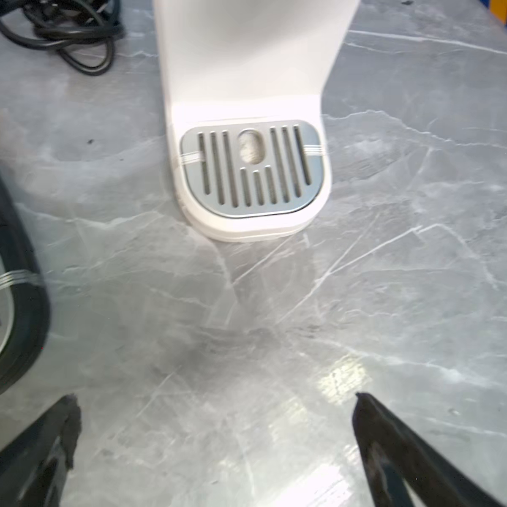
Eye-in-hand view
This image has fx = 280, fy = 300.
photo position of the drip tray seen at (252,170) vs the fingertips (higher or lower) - higher
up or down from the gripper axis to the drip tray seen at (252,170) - up
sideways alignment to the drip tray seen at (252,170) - 2.5cm to the right
